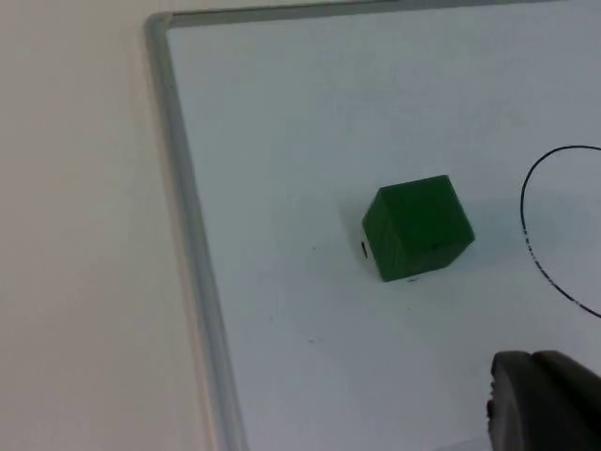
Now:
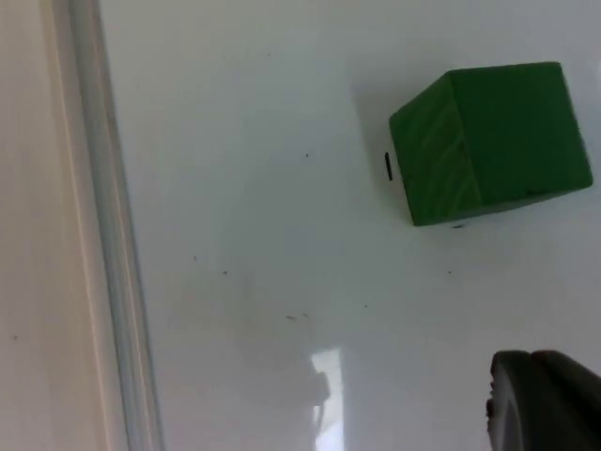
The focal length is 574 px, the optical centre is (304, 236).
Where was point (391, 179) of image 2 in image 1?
[367, 258]
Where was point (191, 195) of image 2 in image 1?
[245, 275]
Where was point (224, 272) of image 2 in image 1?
[268, 317]
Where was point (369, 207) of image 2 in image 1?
[354, 274]
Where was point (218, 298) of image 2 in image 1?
[266, 332]
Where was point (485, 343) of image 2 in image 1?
[442, 352]
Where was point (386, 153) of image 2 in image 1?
[362, 242]
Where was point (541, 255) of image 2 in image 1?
[474, 295]
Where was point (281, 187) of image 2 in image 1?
[298, 266]
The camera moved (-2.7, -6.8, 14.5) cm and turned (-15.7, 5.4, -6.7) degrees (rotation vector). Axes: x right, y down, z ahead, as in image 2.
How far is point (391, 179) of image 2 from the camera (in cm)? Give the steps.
Match in image 1: (367, 258)
Lens distortion: small
Corrected for the turn = (367, 258) rotated by (15.7, -5.4, 6.7) degrees = (320, 103)
Parallax in y = 103 - 179 = -76 px
Pixels from centre = 103 - 236 = -133 px
Depth = (focal length · move down - pixels from centre · move ahead) / parallax = (574 · (-6.8) - (-133) · 14.5) / (-76) = (-3903.2 - (-1928.5)) / (-76) = -1974.7 / (-76) = 26.0 cm
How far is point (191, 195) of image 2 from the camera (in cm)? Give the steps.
Match in image 1: (245, 275)
Lens distortion: small
Corrected for the turn = (245, 275) rotated by (15.7, -5.4, 6.7) degrees = (193, 105)
Parallax in y = 105 - 195 = -90 px
Pixels from centre = 105 - 236 = -131 px
Depth = (focal length · move down - pixels from centre · move ahead) / parallax = (574 · (-6.8) - (-131) · 14.5) / (-90) = (-3903.2 - (-1899.5)) / (-90) = -2003.7 / (-90) = 22.3 cm
